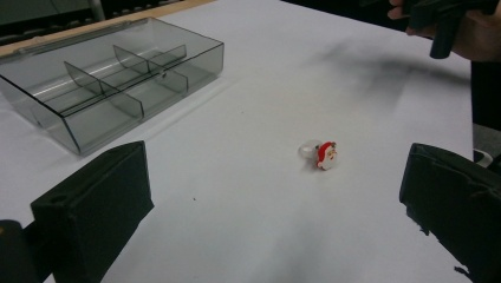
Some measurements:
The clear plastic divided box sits 27.0cm from the camera.
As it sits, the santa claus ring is 2.4cm tall.
